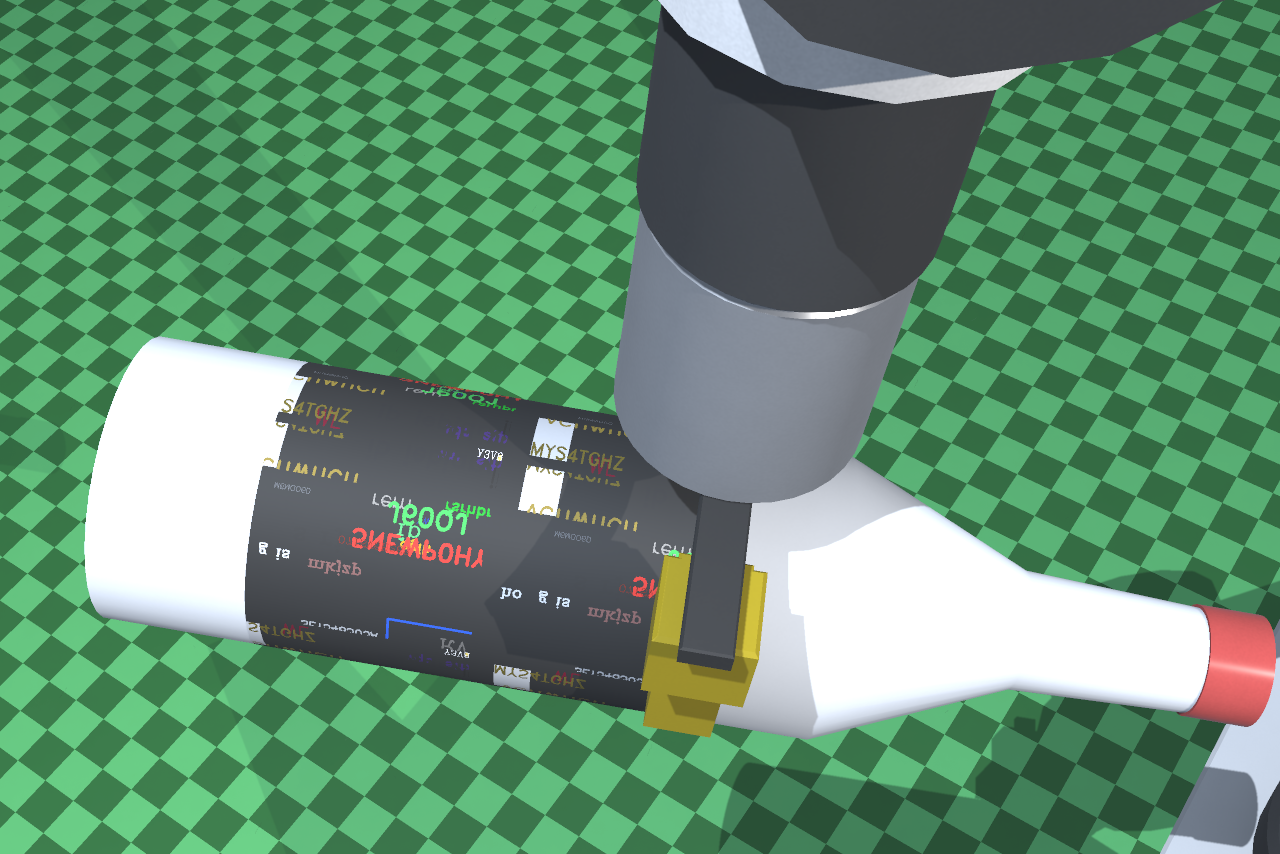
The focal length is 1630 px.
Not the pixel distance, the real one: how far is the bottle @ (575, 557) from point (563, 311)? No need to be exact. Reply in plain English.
A string stretched from the bottle @ (575, 557) to point (563, 311) would measure 1720 millimetres.
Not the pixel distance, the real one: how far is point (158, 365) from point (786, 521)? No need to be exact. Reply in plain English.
A string stretched from point (158, 365) to point (786, 521) would measure 163 millimetres.
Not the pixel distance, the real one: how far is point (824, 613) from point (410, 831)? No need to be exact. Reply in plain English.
A string stretched from point (824, 613) to point (410, 831) would measure 1364 millimetres.
